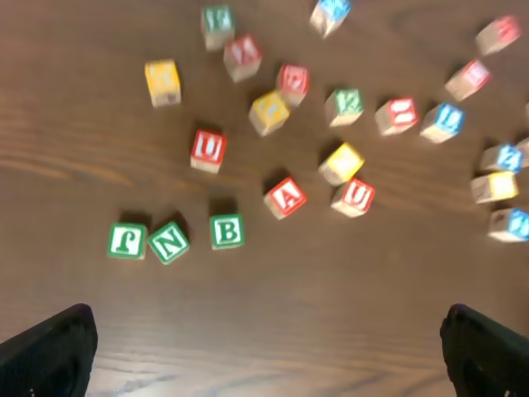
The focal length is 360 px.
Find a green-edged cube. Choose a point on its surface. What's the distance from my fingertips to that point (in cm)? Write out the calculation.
Where the fingertips would meet: pixel (262, 325), depth ≈ 9.5 cm
Green-edged cube: pixel (169, 243), depth ≈ 33.0 cm
Ahead = object depth - fingertip depth = 33.0 - 9.5 = 23.5 cm
Right of the fingertips ≈ -8.8 cm
Down from the fingertips ≈ 0.7 cm
Total distance = sqrt(ahead^2 + right^2 + down^2) = sqrt(23.5^2 + (-8.8)^2 + 0.7^2) = 25.1 cm
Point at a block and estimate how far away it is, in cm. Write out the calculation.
Pixel: (161, 72)
Edge pixels: (159, 61), (167, 103)
Size in pixels = sqrt((167 - 159)^2 + (103 - 61)^2) = 43 px
True size ≈ 4.1 cm
Distance = focal length * true size / size in pixels = 360 * 4.1 / 43 = 34.3 cm
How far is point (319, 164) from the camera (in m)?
0.406
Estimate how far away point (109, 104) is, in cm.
36.9
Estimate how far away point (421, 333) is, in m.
0.398
